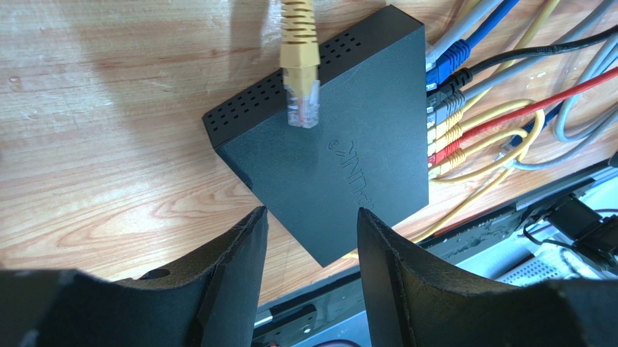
closer to viewer the switch at <341, 145> vs the spot at <547, 152> ... the switch at <341, 145>
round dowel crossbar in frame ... nope
viewer distance to the spot at <247, 109> ... 5.2 inches
